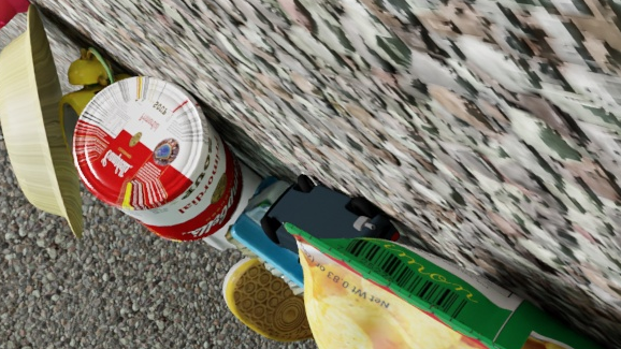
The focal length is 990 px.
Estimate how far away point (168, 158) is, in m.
0.629
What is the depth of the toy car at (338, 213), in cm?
56.7
